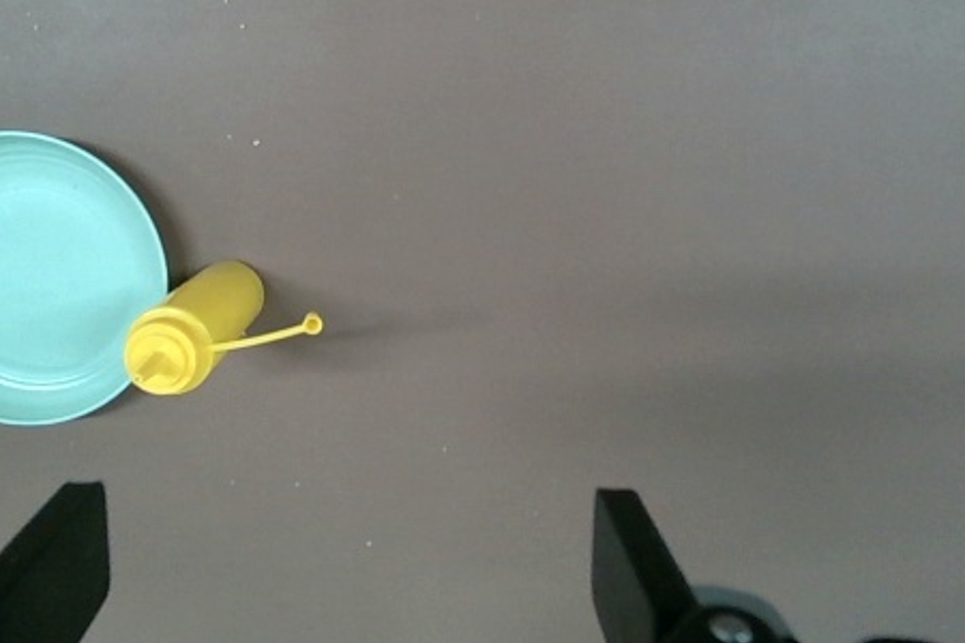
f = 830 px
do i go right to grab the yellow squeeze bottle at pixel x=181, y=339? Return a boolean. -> false
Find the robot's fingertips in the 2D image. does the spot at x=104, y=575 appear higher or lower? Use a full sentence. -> In the 2D image, the spot at x=104, y=575 appears lower than the robot's fingertips.
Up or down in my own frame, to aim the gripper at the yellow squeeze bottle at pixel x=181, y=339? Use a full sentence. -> In the tool frame, pointing straight at the yellow squeeze bottle at pixel x=181, y=339 requires the gripper to move down.
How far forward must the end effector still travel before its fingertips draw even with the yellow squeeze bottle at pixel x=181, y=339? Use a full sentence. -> For the fingertips to be even with the yellow squeeze bottle at pixel x=181, y=339, the arm must advance 0.252 m.
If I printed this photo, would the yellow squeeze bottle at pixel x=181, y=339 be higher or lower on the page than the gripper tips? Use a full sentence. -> In the photo, the yellow squeeze bottle at pixel x=181, y=339 appears higher than the gripper tips.
